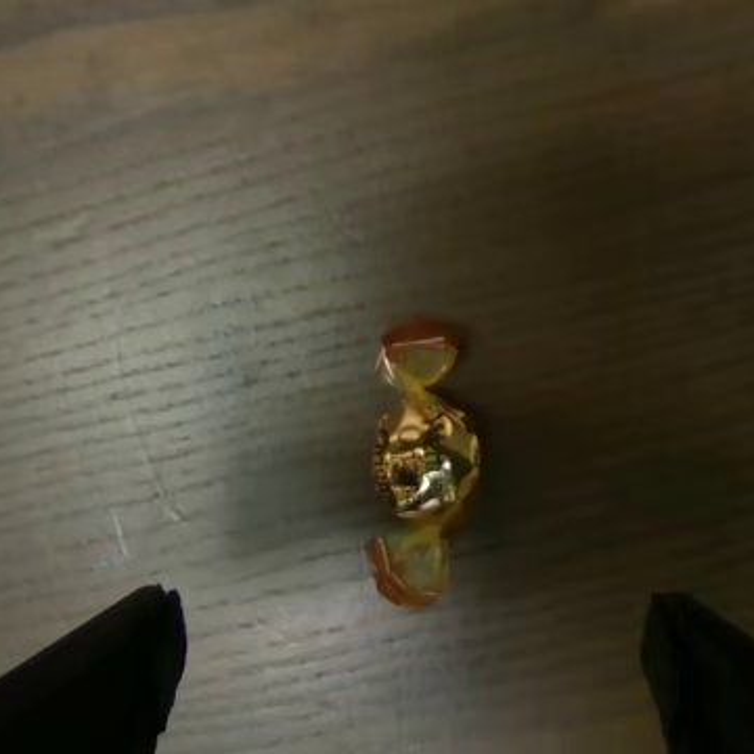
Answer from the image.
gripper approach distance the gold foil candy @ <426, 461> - 4cm
